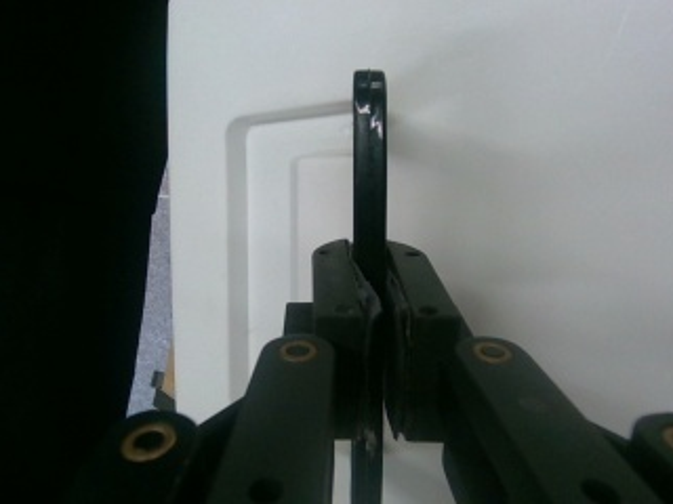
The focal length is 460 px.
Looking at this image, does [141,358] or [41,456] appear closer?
[41,456]

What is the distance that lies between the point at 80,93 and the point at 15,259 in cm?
39.5

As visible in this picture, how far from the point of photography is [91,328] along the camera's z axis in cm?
114.8

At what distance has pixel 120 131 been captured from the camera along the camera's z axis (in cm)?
109.7

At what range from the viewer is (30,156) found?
3.154 feet

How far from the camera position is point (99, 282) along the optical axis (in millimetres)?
1153

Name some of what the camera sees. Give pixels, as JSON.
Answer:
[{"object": "white lid", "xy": [562, 190]}]

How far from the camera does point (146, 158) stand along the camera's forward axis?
117.3cm

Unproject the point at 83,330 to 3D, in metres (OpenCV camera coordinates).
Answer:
(-0.638, 0.199, 1.131)

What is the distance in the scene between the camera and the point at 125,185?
115.0 centimetres

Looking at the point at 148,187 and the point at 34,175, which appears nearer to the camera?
the point at 34,175

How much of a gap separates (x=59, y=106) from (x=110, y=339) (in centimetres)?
59.1

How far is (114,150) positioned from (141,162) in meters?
0.081

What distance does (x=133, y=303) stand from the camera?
4.049 feet

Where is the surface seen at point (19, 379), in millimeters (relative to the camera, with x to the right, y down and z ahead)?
(-718, 289, 1012)

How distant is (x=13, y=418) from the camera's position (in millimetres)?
1003

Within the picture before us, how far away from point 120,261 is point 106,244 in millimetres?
65
